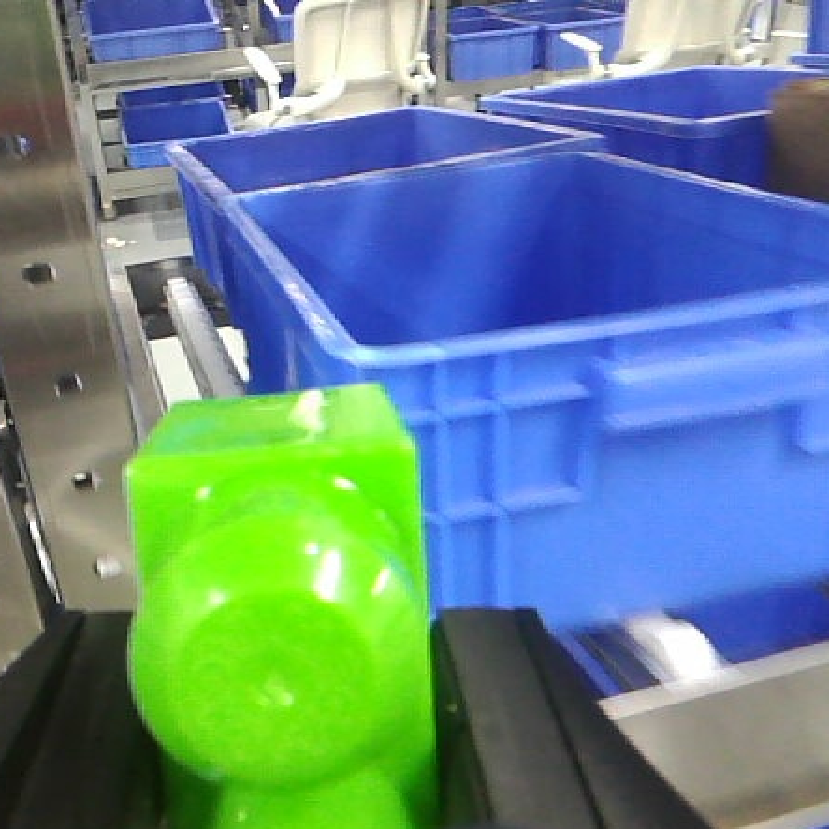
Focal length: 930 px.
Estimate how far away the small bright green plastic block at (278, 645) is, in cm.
9.1
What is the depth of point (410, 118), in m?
1.196
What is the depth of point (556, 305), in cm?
80.4
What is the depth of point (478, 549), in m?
0.406
